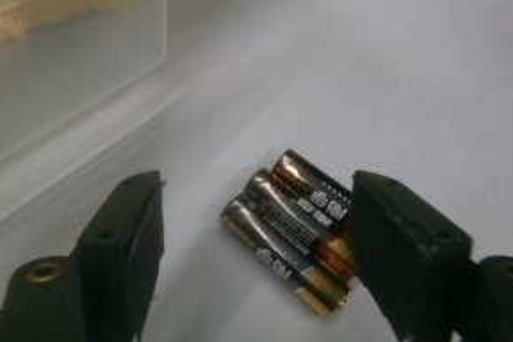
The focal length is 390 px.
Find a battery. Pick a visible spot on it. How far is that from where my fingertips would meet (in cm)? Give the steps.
Where the fingertips would meet: at (251, 202), depth ≈ 11.4 cm
Battery: at (317, 287), depth ≈ 12.4 cm
Forward = object depth - fingertip depth = 12.4 - 11.4 = 1.0 cm
Right of the fingertips ≈ 2.2 cm
Down from the fingertips ≈ 2.8 cm
Straight-line distance = √(forward² + right² + down²) = √(1.0² + 2.2² + 2.8²) = 3.7 cm
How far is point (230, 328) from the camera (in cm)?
12.4
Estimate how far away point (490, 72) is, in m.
0.207
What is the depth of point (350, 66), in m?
0.199
